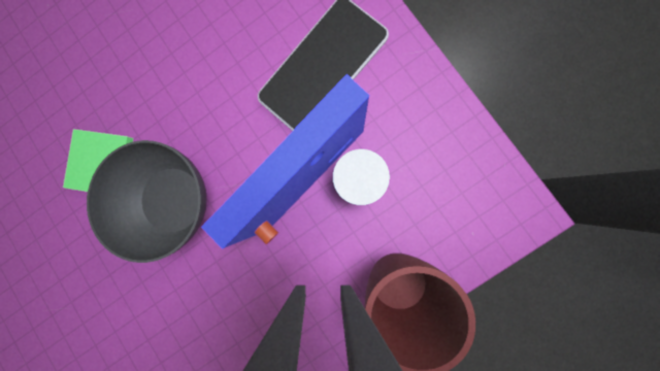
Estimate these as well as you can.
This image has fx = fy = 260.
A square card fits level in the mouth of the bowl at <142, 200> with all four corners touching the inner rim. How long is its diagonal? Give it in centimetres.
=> 12.3 centimeters
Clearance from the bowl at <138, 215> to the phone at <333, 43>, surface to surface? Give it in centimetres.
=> 10.3 centimeters
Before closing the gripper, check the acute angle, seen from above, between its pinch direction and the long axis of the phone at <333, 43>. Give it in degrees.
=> 49 degrees
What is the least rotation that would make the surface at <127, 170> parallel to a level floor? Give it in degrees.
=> 59 degrees
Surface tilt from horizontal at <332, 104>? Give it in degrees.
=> 0 degrees
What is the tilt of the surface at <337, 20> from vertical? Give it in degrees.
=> 90 degrees
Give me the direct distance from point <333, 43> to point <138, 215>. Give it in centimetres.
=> 31.1 centimeters
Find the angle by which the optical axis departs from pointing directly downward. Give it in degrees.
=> 6 degrees
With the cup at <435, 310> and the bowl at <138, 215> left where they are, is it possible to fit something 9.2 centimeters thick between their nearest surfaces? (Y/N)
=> Y
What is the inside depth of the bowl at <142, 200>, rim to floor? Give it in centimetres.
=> 4.4 centimeters
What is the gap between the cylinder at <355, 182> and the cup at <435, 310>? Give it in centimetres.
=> 5.6 centimeters
